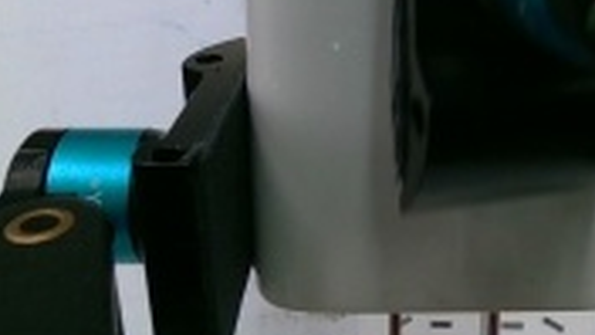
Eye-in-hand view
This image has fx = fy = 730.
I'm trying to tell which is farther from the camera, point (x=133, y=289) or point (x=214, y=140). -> Point (x=133, y=289)
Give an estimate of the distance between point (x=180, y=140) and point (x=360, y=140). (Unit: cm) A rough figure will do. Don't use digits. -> Two centimetres
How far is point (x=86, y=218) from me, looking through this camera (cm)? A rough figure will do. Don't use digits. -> Eight centimetres
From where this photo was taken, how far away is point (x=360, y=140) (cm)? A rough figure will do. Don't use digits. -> Nine centimetres
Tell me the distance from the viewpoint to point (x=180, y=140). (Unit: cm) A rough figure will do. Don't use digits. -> Eight centimetres
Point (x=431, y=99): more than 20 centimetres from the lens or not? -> No
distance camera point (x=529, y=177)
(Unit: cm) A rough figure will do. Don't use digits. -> Eight centimetres
